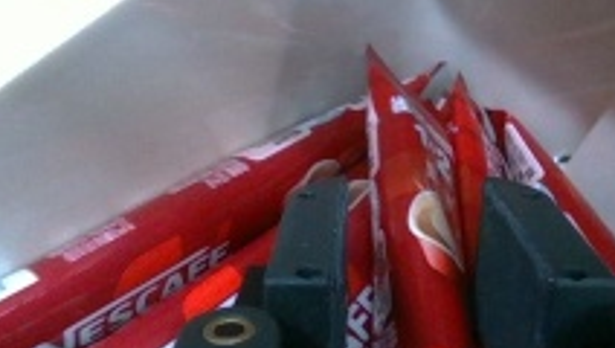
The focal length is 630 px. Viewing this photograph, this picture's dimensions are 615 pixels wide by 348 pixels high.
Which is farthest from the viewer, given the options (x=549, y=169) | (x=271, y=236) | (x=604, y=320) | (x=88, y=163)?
(x=549, y=169)

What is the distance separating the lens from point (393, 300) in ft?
0.286

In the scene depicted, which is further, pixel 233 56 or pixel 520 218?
pixel 233 56

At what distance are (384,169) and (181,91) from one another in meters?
0.035

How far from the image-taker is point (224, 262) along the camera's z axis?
11.4cm

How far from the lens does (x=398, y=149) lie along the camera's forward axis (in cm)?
10.2

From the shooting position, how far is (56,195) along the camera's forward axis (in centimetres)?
9.5

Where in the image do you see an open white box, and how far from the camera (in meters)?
(172,76), 0.100 meters

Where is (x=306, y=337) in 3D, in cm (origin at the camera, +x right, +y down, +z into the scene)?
(0.0, 1.9, 7.2)

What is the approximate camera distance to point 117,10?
8.6 cm

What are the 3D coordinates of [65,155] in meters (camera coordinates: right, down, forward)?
(-0.034, -0.003, 0.093)

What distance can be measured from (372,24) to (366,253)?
5.9cm

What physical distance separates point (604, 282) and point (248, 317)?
0.039 m

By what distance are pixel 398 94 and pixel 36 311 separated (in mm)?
79

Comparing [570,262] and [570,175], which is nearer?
[570,262]

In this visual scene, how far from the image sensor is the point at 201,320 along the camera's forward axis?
70 mm

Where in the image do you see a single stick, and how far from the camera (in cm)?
(430, 294), 8.3 cm

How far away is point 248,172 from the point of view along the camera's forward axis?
120 millimetres

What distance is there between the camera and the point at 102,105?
0.304 ft
